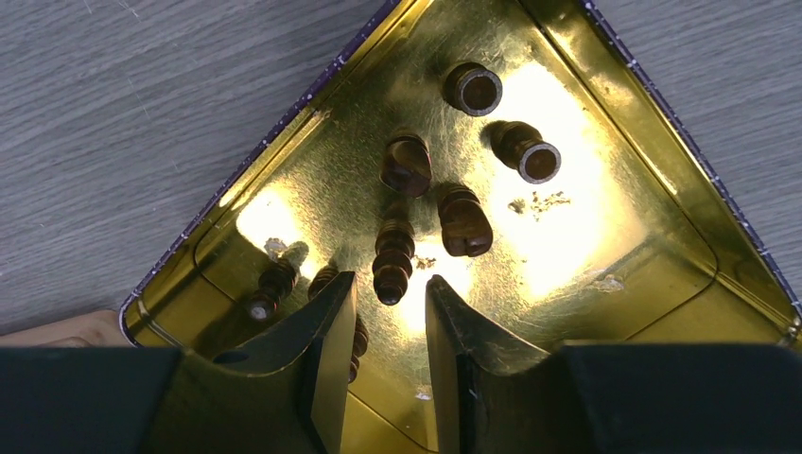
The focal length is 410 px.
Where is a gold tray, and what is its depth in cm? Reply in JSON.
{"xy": [627, 259], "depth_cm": 17.3}
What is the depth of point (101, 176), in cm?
17.3
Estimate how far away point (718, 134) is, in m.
0.155
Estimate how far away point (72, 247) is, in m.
0.187
